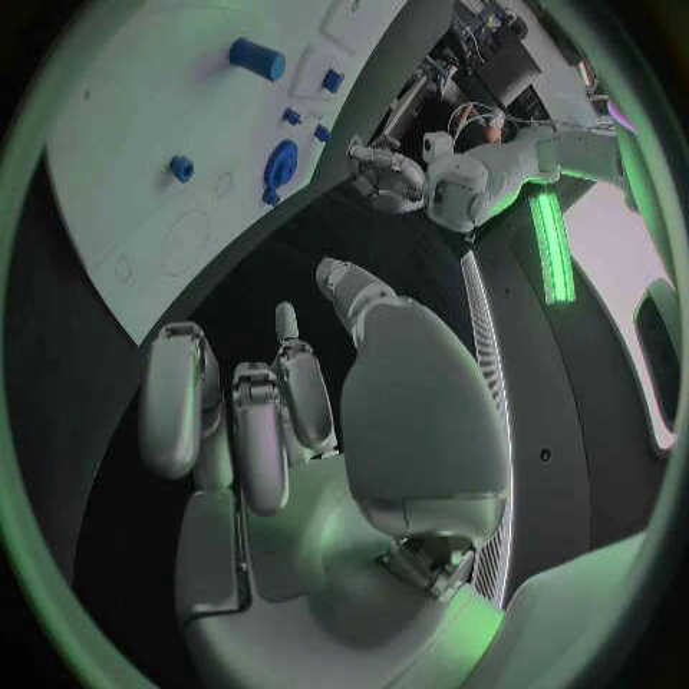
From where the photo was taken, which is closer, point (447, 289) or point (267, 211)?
point (267, 211)

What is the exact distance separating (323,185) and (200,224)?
1.476 feet

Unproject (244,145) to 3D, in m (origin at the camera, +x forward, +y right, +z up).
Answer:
(0.144, -0.097, 0.163)

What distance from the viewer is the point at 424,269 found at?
1669 millimetres

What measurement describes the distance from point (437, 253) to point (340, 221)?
141.1 cm

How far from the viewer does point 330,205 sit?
47.77 inches

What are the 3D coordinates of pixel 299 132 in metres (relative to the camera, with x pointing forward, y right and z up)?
(0.210, -0.058, 0.241)

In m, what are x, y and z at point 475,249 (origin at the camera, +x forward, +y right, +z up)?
(2.396, 2.072, 1.169)

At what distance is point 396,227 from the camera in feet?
5.409

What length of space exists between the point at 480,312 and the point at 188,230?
2430mm

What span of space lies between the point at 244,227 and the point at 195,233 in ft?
0.350

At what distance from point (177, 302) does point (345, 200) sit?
1441 mm

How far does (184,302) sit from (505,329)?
2.197 m

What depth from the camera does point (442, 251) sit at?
2.175m

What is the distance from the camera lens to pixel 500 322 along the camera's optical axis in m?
1.556

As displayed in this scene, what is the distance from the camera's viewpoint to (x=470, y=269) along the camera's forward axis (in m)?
2.327

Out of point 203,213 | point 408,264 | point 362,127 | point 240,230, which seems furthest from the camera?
point 408,264

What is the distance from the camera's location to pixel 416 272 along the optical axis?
5.127ft

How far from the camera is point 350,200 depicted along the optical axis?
4.522ft

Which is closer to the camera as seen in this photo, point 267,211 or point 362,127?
point 267,211

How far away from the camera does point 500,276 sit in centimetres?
175.9

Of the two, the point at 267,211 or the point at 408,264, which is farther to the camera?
the point at 408,264

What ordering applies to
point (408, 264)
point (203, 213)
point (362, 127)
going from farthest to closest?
point (408, 264), point (362, 127), point (203, 213)
